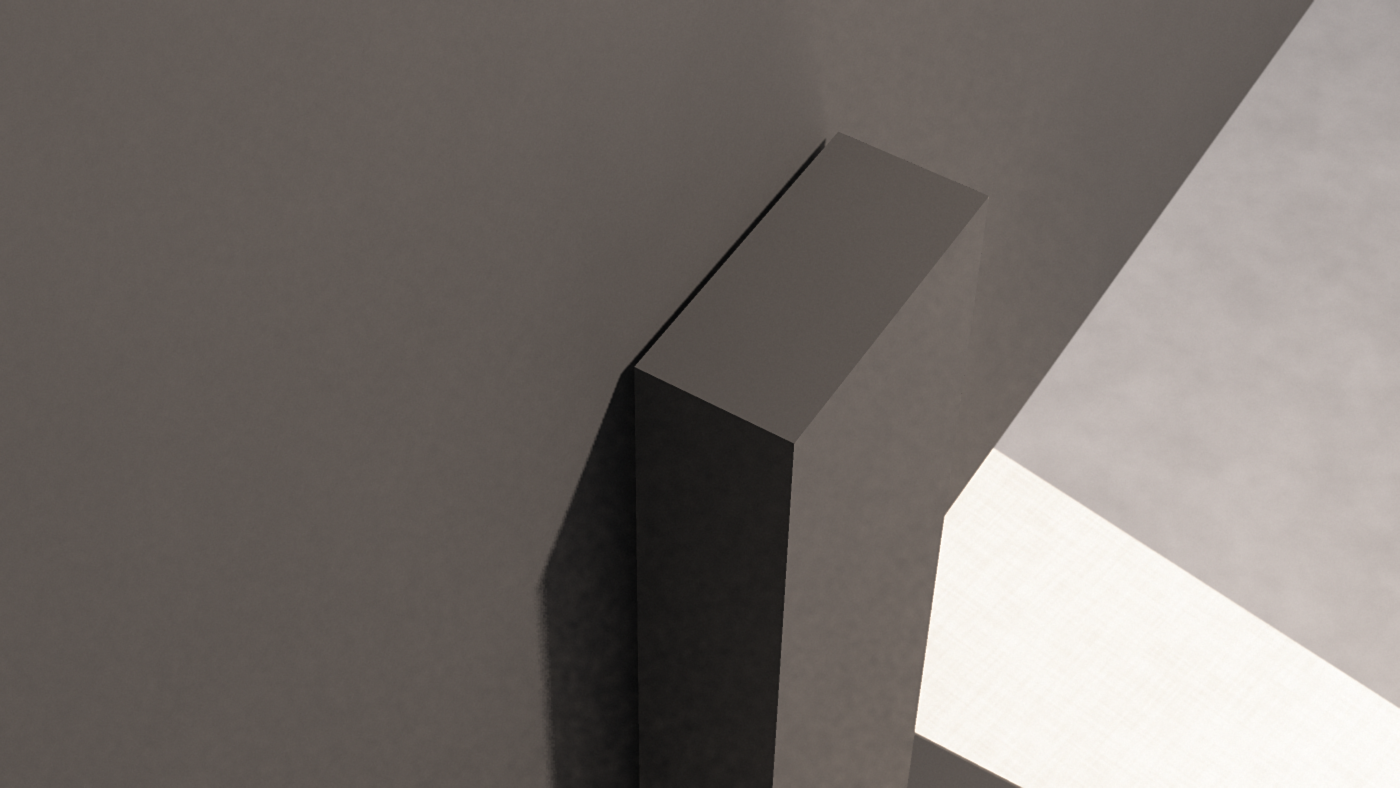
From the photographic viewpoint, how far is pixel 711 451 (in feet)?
1.108

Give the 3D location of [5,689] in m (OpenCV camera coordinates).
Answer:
(-0.066, 0.028, 0.235)

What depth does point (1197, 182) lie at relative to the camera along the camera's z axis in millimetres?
2089

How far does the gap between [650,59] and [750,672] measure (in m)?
0.108

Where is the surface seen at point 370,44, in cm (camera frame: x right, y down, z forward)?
(-3.2, -3.4, 24.4)

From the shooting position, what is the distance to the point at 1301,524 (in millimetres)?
1850

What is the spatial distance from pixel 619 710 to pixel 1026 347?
16.6 centimetres

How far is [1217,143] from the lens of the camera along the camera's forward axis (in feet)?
6.959

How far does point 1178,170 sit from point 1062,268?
72 mm

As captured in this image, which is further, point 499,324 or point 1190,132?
point 1190,132

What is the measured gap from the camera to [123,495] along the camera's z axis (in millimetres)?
239

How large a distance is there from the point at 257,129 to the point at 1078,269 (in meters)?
0.328

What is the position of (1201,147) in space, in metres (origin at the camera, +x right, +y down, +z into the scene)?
(0.120, -0.059, 0.593)

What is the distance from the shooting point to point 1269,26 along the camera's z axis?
60.2cm

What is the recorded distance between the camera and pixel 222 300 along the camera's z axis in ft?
0.787

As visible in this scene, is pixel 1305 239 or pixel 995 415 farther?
pixel 1305 239

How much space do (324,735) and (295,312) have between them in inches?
2.74

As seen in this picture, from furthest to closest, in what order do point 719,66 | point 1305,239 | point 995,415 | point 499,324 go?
point 1305,239, point 995,415, point 719,66, point 499,324

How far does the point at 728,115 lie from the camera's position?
33.1 centimetres

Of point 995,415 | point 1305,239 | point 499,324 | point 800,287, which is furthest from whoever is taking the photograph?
point 1305,239

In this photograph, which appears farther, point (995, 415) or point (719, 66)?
point (995, 415)

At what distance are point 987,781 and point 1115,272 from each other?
13.1cm

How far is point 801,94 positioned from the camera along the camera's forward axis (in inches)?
13.80
